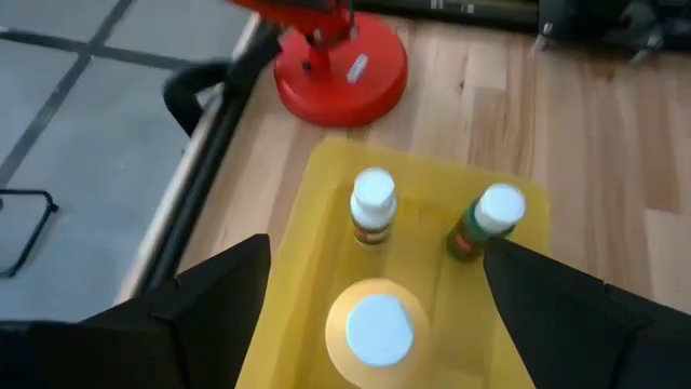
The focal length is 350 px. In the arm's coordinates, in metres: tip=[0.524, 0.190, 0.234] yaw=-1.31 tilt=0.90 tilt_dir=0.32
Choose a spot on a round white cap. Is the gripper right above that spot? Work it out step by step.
Round white cap: at (380, 330)
Where the gripper would land: (380, 293)
Offset right in the image ≈ 0.000 m
Offset up in the image ≈ -0.013 m
Image right, in the arm's axes = (cos(yaw), sin(yaw)) = (cos(-1.31), sin(-1.31)) = (0.258, -0.966)
Image up, in the arm's axes = (-sin(yaw), cos(yaw)) = (0.966, 0.258)
Move = offset right × image right + offset up × image up = 0.000 × (0.258, -0.966) + (-0.013) × (0.966, 0.258) = (-0.013, -0.003) m
New position = tip + move = (0.524, 0.190) + (-0.013, -0.003) = (0.511, 0.187) m
Distance to move = √((-0.013)² + (-0.003)²) = 0.013 m
Lined up (within 0.02 m)? 0.013 < 0.02, so yes
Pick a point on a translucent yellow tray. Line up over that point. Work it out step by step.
Translucent yellow tray: at (322, 260)
Where the gripper would land: (380, 293)
Offset right in the image ≈ -0.047 m
Offset up in the image ≈ 0.076 m
Image right, in the arm's axes = (cos(yaw), sin(yaw)) = (cos(-1.31), sin(-1.31)) = (0.258, -0.966)
Image up, in the arm's axes = (-sin(yaw), cos(yaw)) = (0.966, 0.258)
Move = offset right × image right + offset up × image up = -0.047 × (0.258, -0.966) + 0.076 × (0.966, 0.258) = (0.061, 0.065) m
New position = tip + move = (0.524, 0.190) + (0.061, 0.065) = (0.585, 0.255) m
Distance to move = √(0.061² + 0.065²) = 0.089 m
Lined up to begin with (within 0.02 m)? 0.089 ≥ 0.02, so no
